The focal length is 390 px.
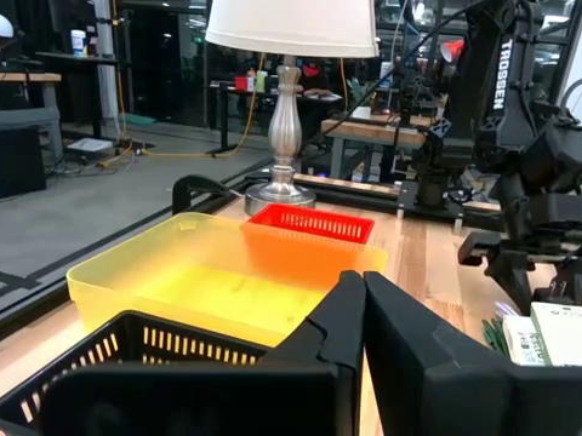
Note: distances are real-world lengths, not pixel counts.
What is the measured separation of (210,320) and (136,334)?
0.06 metres

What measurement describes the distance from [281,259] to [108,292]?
0.20 meters

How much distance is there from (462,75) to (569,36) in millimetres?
3609

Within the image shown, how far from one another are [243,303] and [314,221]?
0.18 meters

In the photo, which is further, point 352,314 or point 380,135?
point 380,135

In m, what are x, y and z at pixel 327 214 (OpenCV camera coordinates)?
(0.054, -0.004, 0.562)

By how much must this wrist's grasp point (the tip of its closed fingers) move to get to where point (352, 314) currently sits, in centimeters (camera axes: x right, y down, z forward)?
(-0.9, -0.1, -3.1)

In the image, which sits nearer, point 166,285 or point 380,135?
point 166,285

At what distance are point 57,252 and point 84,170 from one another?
5.694 feet

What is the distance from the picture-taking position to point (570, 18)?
10.312 ft

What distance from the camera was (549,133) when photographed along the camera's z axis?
1.432 ft

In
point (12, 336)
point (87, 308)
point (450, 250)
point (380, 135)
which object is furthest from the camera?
point (380, 135)

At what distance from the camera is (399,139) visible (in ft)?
6.22

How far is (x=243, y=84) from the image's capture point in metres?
3.90

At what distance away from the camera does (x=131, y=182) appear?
3.65 meters

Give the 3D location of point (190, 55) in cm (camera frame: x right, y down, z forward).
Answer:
(-118.2, -195.0, 483.2)

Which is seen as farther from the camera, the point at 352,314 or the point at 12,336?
the point at 12,336

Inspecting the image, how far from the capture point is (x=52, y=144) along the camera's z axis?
3463 millimetres

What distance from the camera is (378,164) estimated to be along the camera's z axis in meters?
2.78

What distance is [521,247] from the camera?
441 millimetres

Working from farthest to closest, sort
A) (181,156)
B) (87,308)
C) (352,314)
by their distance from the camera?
(181,156) > (87,308) > (352,314)

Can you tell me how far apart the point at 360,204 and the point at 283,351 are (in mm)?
726

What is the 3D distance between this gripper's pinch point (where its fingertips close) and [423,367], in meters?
0.05

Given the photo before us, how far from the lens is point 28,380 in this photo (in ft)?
0.82

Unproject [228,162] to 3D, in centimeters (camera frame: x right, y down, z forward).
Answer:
(-69.3, -62.3, 454.3)

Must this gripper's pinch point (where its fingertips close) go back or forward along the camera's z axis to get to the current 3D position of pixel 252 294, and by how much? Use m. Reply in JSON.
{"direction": "forward", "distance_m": 0.342}

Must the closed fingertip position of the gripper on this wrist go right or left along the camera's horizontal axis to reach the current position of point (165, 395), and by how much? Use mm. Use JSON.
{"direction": "left", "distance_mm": 32}
